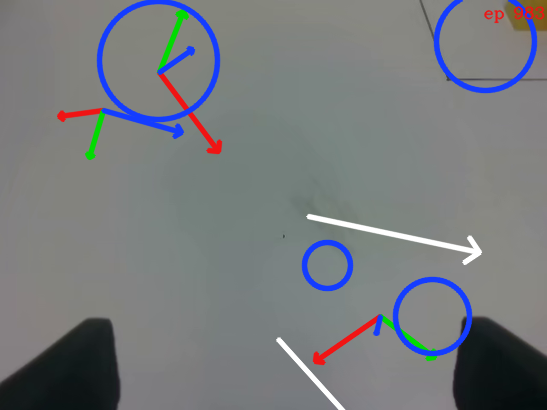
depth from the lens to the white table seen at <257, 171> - 35.7 centimetres
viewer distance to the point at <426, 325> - 29.1 centimetres
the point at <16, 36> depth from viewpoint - 43.8 centimetres
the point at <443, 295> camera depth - 30.3 centimetres
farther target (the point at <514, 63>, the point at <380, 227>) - the point at <514, 63>
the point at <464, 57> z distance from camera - 43.9 centimetres
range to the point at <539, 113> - 39.8 centimetres
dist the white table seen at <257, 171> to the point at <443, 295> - 17.1 centimetres
